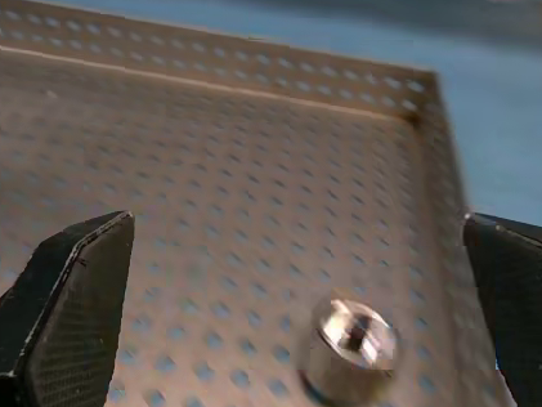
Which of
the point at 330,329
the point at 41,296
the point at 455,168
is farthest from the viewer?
the point at 455,168

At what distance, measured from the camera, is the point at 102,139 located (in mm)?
292

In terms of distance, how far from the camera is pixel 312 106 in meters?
0.35

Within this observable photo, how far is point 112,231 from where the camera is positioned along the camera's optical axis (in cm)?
8.8

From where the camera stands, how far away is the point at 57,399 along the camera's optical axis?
0.07 meters

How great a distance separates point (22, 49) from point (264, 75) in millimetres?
174

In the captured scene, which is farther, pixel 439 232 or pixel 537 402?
pixel 439 232

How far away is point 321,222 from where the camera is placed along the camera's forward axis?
0.889 feet

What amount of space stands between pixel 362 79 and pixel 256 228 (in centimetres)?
15.1

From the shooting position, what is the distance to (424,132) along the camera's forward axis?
1.074 ft

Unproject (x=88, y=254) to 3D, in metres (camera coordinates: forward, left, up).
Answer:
(0.077, 0.028, -0.008)

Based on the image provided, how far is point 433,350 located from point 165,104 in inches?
8.50

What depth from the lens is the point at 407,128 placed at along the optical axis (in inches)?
13.62

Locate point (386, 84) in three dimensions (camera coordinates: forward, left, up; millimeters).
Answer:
(350, -80, 82)

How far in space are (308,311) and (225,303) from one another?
3.7cm

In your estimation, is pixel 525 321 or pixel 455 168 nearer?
pixel 525 321

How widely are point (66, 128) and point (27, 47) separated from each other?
9.8 cm

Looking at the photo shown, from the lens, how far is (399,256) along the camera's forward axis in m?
0.26

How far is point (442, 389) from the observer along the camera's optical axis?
209 mm

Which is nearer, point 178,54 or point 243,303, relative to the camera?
point 243,303

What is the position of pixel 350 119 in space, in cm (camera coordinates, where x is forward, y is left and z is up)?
(34.8, -5.4, 5.8)

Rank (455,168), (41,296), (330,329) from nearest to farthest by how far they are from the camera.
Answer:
(41,296) < (330,329) < (455,168)

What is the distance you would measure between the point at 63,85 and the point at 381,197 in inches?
8.49
